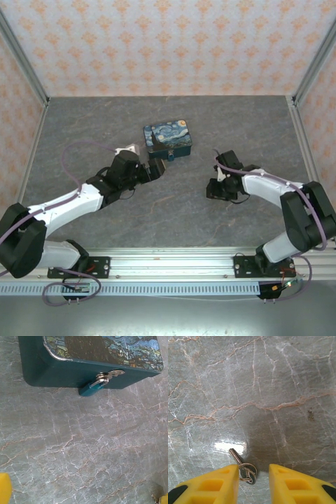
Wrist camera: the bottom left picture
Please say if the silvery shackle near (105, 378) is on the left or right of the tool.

Looks like right.

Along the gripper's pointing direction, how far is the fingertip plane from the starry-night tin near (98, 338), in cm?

That'd be 12.3cm.

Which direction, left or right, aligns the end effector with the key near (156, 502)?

right

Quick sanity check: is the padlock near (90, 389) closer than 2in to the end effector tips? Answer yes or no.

no

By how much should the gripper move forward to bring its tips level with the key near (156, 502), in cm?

The key near (156, 502): 12.9cm.

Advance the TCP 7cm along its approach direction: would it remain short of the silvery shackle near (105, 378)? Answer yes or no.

yes

